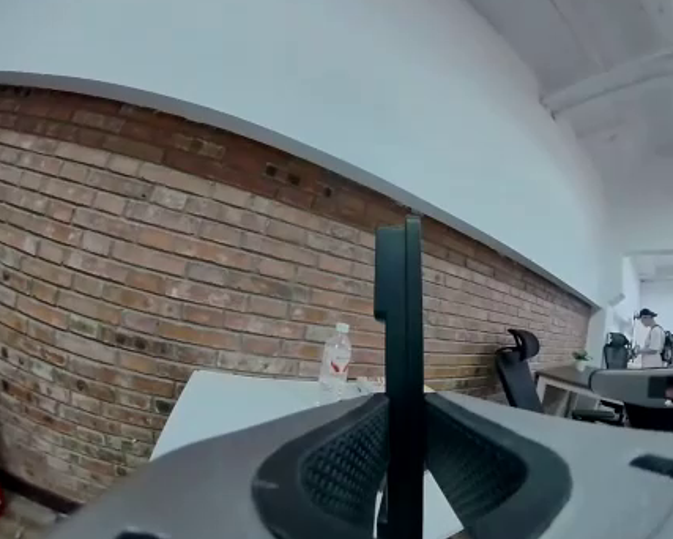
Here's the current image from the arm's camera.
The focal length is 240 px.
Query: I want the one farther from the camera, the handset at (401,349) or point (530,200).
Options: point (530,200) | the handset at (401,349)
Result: point (530,200)
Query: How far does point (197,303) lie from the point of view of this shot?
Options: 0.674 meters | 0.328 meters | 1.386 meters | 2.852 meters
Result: 0.674 meters
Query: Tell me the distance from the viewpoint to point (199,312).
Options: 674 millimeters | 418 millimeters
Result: 674 millimeters
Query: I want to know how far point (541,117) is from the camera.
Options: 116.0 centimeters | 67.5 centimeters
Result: 116.0 centimeters
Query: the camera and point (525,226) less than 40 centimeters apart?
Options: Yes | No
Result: No
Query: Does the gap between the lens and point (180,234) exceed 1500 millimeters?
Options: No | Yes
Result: No
